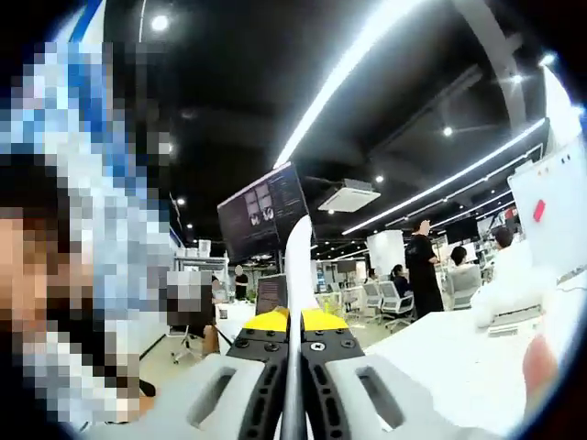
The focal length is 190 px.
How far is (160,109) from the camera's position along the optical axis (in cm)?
161.1

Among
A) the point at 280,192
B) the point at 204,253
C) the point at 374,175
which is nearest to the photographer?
the point at 280,192

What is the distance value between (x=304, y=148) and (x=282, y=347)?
2.821m

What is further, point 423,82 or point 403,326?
point 403,326

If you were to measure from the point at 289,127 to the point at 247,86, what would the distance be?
0.799 metres

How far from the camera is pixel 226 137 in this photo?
90.85 inches

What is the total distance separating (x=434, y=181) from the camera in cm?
338.4

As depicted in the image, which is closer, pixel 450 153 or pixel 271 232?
pixel 271 232

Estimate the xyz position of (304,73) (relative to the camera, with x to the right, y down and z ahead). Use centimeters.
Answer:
(11.0, -153.0, 155.0)

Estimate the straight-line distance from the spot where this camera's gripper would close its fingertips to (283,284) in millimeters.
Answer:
733

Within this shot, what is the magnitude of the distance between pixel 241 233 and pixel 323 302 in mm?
1708

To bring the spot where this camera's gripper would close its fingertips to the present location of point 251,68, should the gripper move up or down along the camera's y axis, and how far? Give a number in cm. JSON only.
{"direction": "up", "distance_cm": 159.3}

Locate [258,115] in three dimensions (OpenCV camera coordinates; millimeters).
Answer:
(-434, -1282, 2041)

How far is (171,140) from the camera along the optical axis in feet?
6.979

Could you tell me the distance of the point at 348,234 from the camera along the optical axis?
18.825 feet

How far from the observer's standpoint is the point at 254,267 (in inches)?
195.38

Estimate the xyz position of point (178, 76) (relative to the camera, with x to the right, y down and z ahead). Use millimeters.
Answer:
(-1213, -1531, 1302)

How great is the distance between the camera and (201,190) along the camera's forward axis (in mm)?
3331

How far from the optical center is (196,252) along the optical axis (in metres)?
4.393

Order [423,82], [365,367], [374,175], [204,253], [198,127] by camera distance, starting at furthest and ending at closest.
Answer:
[204,253]
[374,175]
[198,127]
[423,82]
[365,367]

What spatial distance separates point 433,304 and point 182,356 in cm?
340.5

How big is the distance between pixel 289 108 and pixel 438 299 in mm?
2814

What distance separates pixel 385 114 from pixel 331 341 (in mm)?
2712

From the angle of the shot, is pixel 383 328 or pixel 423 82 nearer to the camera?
pixel 423 82

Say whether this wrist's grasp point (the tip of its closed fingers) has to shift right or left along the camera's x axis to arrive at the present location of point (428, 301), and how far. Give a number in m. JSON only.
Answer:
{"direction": "right", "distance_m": 1.510}

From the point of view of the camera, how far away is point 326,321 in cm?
9.0

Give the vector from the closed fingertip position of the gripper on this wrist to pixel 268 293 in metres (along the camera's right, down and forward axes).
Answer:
(-0.141, 0.300, 0.783)
